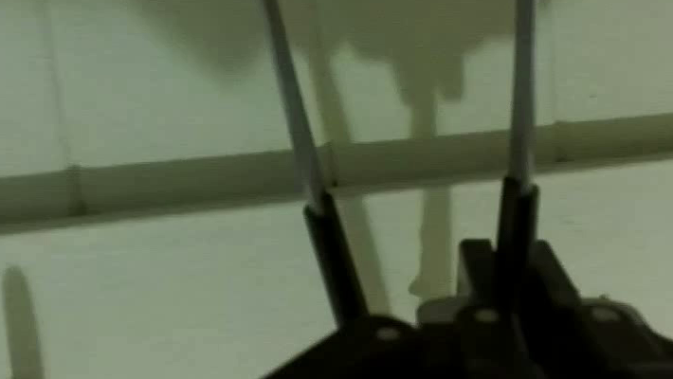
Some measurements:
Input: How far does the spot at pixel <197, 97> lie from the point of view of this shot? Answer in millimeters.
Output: about 230 millimeters
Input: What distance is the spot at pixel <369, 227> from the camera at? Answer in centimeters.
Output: about 22.1 centimeters
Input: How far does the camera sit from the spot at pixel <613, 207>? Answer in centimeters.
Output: about 23.2 centimeters
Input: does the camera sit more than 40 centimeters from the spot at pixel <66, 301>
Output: no
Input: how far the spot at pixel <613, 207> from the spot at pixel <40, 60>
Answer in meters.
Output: about 0.192 meters
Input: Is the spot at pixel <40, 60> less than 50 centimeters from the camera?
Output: yes
